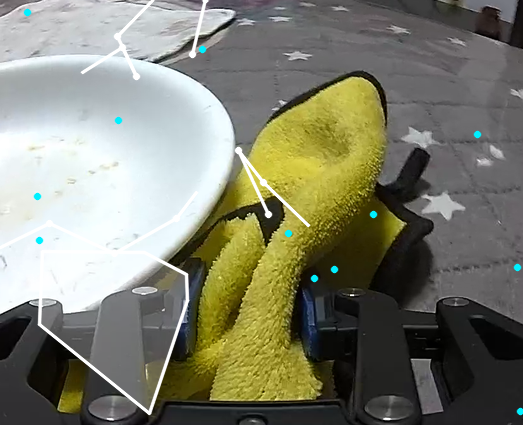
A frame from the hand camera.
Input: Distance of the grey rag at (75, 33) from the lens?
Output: 44.1 cm
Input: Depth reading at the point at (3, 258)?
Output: 18.4 cm
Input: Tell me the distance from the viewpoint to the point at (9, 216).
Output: 20.6 cm
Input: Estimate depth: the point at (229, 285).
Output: 12.2 cm
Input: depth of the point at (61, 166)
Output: 24.0 cm
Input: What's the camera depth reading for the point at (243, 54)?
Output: 38.9 cm
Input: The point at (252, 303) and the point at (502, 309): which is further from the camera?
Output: the point at (502, 309)
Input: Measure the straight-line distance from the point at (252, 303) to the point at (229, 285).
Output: 1.1 cm
